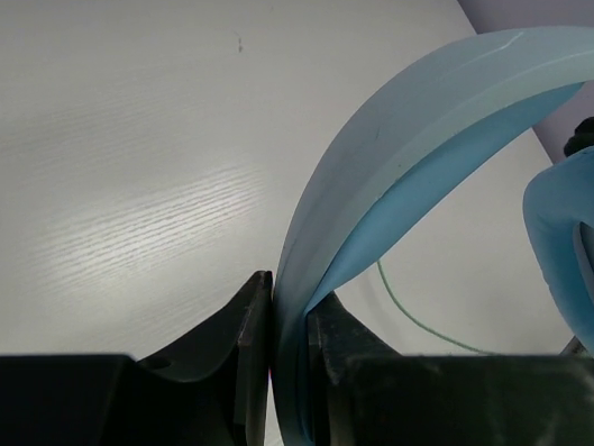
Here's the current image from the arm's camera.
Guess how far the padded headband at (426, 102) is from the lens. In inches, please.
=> about 3.8 in
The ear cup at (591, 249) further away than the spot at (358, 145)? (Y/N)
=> Y
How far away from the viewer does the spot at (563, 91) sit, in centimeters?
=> about 10.3 cm
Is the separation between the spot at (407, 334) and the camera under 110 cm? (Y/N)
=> Y
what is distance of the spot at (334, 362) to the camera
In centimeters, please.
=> about 7.3 cm
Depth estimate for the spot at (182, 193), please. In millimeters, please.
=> about 395 mm
